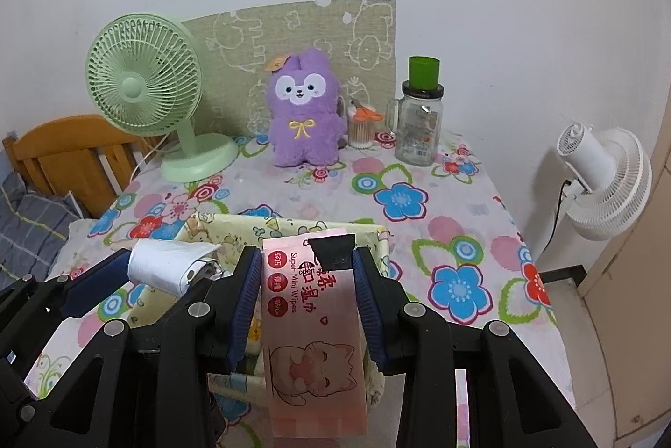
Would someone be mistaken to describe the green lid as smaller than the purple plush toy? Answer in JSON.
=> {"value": "no"}
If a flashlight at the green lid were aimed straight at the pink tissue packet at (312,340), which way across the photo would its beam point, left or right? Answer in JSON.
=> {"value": "left"}
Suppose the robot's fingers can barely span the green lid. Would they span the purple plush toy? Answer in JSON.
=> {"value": "no"}
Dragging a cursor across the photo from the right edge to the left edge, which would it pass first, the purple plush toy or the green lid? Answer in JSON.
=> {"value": "the green lid"}
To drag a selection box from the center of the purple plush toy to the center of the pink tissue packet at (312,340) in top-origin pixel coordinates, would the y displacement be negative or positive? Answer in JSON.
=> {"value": "positive"}
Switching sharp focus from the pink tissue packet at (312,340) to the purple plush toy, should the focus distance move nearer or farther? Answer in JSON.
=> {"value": "farther"}
